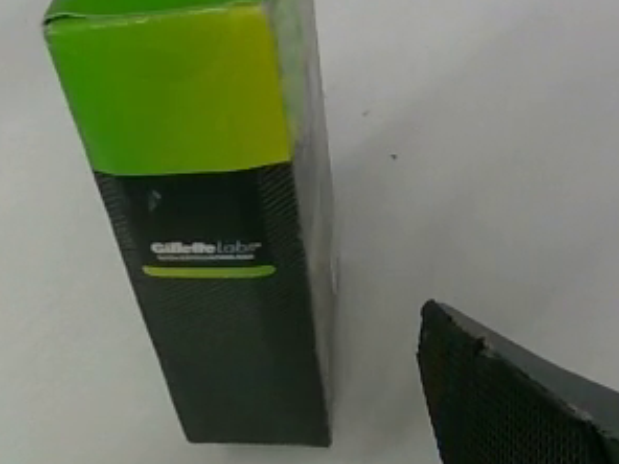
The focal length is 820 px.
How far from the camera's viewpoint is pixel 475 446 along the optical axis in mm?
128

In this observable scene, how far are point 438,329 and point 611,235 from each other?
0.239 m

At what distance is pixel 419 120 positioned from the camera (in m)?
0.402

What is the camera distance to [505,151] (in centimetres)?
38.9

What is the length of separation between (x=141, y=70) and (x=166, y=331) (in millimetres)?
98

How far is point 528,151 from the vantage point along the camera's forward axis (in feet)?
1.272

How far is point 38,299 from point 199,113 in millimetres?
209

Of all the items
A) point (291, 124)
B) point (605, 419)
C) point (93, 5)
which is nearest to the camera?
point (605, 419)

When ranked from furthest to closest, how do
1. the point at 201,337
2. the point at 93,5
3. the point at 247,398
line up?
the point at 247,398
the point at 201,337
the point at 93,5

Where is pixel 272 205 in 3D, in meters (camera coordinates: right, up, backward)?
(-0.010, 0.007, -0.214)

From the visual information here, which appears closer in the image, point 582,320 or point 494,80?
point 582,320

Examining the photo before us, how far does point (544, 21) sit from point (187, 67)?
0.292 meters

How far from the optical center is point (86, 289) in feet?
1.205

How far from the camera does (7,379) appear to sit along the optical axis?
1.138 ft

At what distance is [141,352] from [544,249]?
0.177 meters

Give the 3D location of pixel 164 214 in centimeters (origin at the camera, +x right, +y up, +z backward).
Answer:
(-3.9, 0.5, -21.7)

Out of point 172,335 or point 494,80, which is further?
point 494,80

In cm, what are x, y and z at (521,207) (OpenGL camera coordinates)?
(9.1, 1.1, -37.2)

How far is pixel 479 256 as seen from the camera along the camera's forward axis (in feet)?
1.187

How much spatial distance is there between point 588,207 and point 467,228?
5.1cm

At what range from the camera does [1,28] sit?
46.6 cm

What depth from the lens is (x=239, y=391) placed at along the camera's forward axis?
27.6cm

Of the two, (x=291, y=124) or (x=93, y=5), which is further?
(x=291, y=124)
